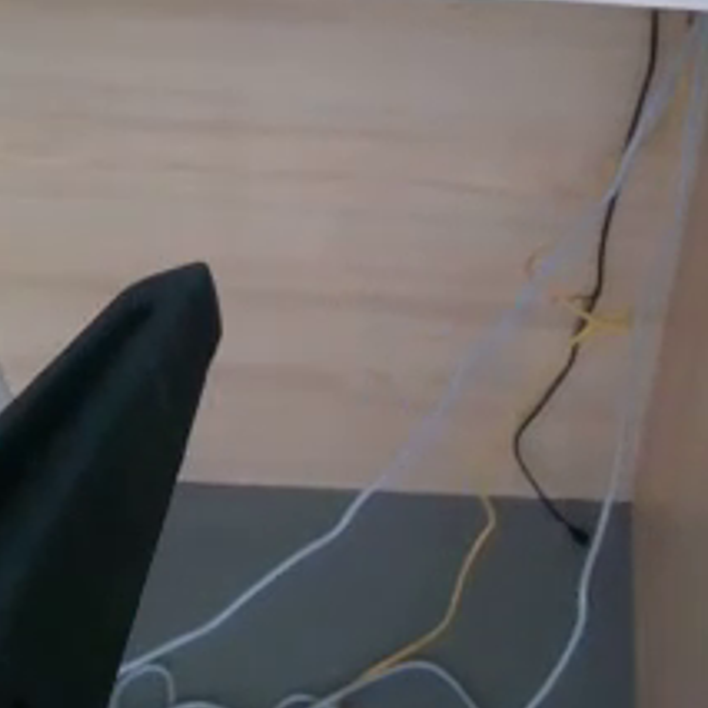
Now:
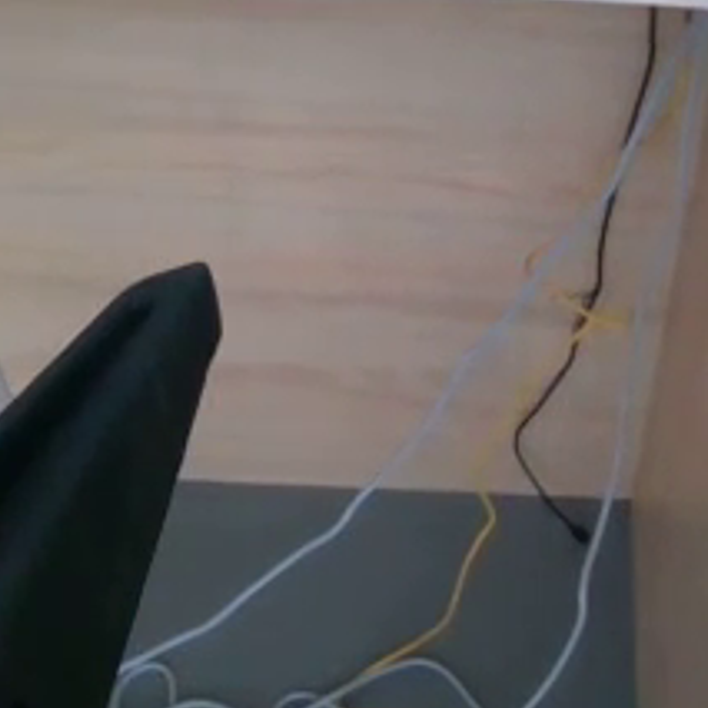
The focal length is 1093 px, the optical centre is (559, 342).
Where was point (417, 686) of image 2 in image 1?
[416, 689]
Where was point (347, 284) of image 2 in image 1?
[347, 286]
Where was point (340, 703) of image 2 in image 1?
[339, 705]
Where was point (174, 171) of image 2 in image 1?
[175, 172]
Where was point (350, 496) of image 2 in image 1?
[350, 498]
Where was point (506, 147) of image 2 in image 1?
[507, 150]
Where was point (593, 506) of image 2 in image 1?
[593, 510]
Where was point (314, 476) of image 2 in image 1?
[314, 478]
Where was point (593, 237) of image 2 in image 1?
[593, 240]
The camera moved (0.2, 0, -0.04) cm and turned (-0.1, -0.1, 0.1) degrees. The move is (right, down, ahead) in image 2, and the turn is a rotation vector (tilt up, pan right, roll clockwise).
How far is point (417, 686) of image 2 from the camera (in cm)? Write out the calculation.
Same point in image 1: (416, 689)
Lens distortion: small
Corrected for the turn = (416, 689) rotated by (0.1, 0.1, -0.1) degrees = (419, 687)
Disparity in x = 419 - 417 = 2 px, too small to triangulate
Depth ≈ 118.0 cm
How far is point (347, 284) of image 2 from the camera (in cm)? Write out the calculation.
Same point in image 1: (347, 286)
Lens distortion: small
Corrected for the turn = (347, 286) rotated by (0.1, 0.1, -0.1) degrees = (349, 284)
Disparity in x = 349 - 347 = 2 px, too small to triangulate
Depth ≈ 109.4 cm
